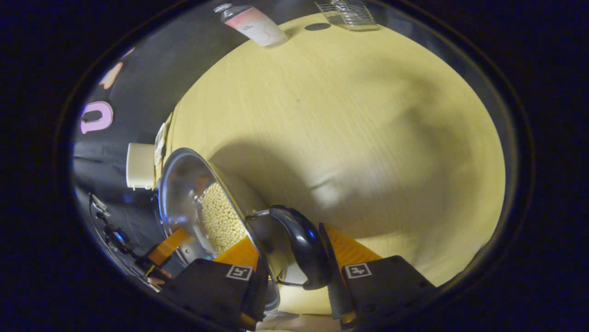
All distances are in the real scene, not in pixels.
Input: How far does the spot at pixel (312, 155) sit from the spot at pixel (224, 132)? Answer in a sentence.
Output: Going straight from the spot at pixel (224, 132) to the spot at pixel (312, 155) covers 161 mm.
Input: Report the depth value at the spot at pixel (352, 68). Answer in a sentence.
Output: The camera sees the spot at pixel (352, 68) at a depth of 135 mm.
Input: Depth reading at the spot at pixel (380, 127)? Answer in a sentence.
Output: The camera sees the spot at pixel (380, 127) at a depth of 127 mm.
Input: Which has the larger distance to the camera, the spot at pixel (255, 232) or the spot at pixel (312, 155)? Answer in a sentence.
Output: Checking the spot at pixel (255, 232) against the spot at pixel (312, 155), the farther from the camera turns out to be the spot at pixel (312, 155).
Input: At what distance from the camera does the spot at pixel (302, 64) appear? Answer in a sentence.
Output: The spot at pixel (302, 64) is at a depth of 165 mm.
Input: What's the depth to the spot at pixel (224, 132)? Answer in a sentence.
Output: In this image, the depth of the spot at pixel (224, 132) is roughly 221 mm.
